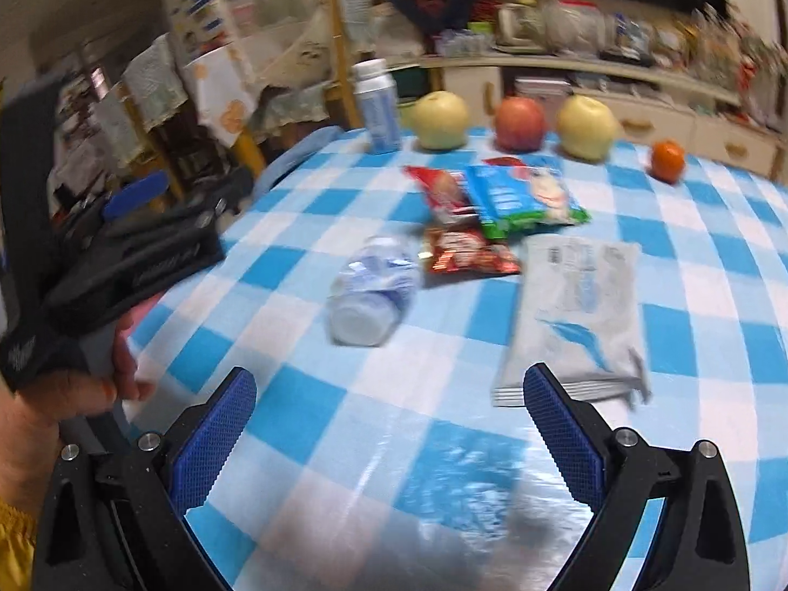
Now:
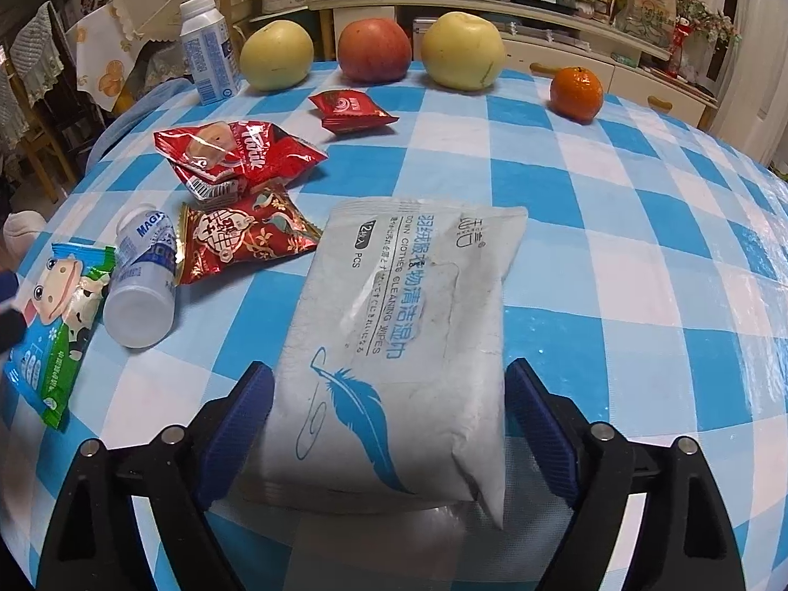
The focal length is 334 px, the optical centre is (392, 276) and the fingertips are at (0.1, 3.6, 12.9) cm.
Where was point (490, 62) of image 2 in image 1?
[608, 138]
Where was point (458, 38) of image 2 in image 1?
[584, 118]
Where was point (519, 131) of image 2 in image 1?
[631, 193]
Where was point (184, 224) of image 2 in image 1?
[427, 236]
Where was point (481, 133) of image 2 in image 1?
[606, 195]
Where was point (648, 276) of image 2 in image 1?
[717, 289]
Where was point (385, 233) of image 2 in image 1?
[569, 256]
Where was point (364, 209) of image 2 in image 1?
[548, 241]
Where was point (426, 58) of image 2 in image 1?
[561, 132]
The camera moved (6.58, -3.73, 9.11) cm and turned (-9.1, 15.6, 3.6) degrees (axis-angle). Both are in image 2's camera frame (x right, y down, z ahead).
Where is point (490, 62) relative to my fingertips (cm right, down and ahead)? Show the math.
Same point in image 1: (608, 138)
Lens distortion: significant, but it mostly cancels in the depth
With the camera's turn undone = (608, 138) rotated by (9.1, -15.6, -3.6) degrees = (497, 83)
Parallax in y = 83 - 62 = 21 px
Pixels from centre = 83 - 276 = -193 px
Depth = (focal length * move down - pixels from centre * move ahead) / parallax = (334 * (-3.73) - (-193) * 9.11) / 21 = (-1245.82 - (-1758.23)) / 21 = 512.41 / 21 = 24.4 cm
Right of the camera ~ 8.7 cm
Down from the camera ~ -19.2 cm
From the fingertips = (right, down, depth) - fingertips = (8.7, -19.2, 24.4) - (0.1, 3.6, 12.9) = (8.6, -22.8, 11.5) cm
Would the fingertips close on that exact spot? no
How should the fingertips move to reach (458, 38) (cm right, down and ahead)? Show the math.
Same point in image 1: (584, 118)
Lens distortion: too large to triangulate
Depth by eye ~ 22.7 cm
Right of the camera ~ 5.6 cm
Down from the camera ~ -20.4 cm
From the fingertips = (right, down, depth) - fingertips = (5.6, -20.4, 22.7) - (0.1, 3.6, 12.9) = (5.5, -24.0, 9.8) cm
Would the fingertips close on that exact spot? no
